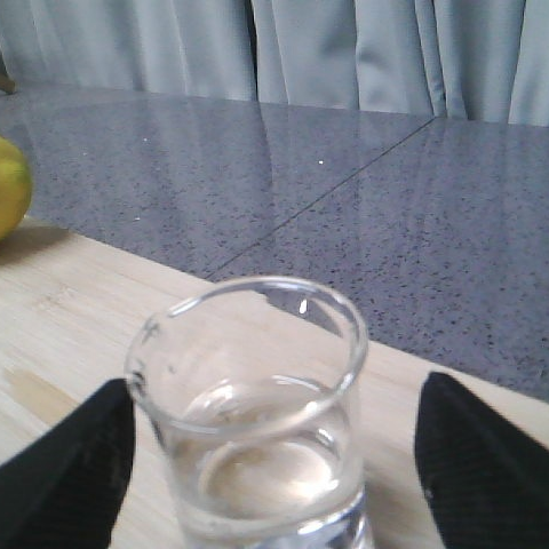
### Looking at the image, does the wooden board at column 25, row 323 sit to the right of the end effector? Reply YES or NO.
NO

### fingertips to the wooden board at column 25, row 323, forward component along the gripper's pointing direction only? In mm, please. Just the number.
115

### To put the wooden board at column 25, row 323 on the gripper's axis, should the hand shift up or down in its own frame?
down

